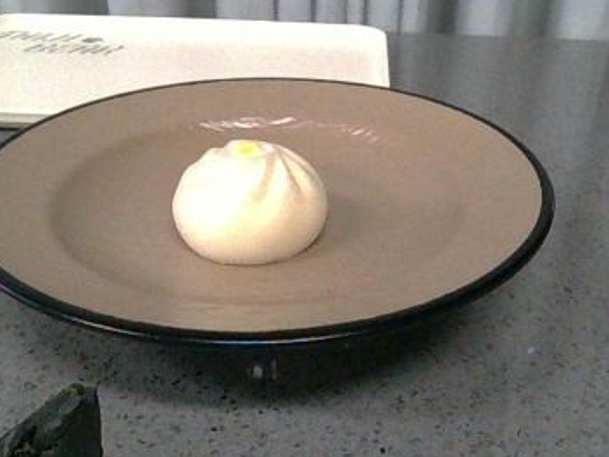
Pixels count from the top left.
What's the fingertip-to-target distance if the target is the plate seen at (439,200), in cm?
Around 19.8 cm
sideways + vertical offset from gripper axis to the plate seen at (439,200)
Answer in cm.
4.6 cm right, 5.5 cm down
